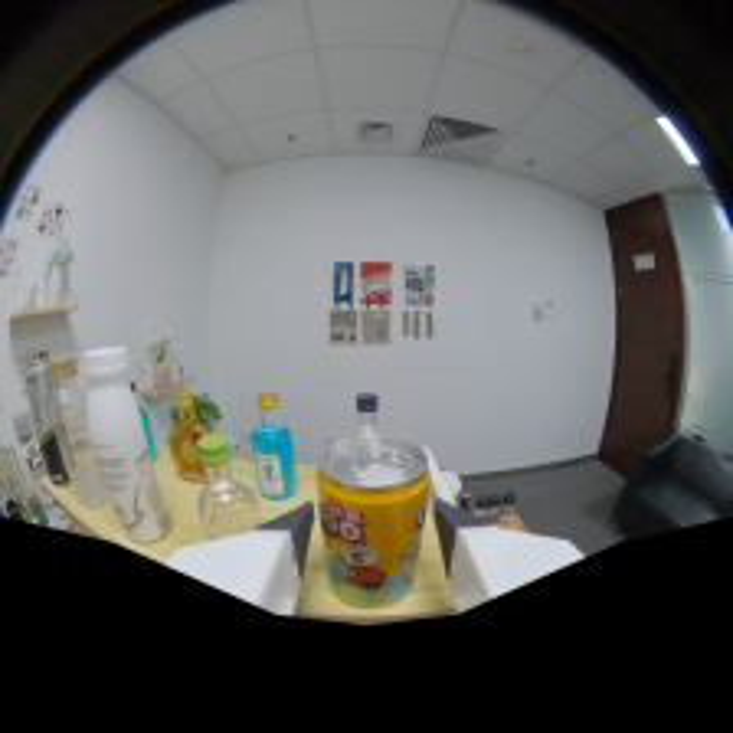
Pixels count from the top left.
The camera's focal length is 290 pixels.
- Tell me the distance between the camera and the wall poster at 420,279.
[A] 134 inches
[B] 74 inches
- B
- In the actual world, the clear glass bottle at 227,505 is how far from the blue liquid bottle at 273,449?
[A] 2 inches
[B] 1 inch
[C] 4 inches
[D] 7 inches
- C
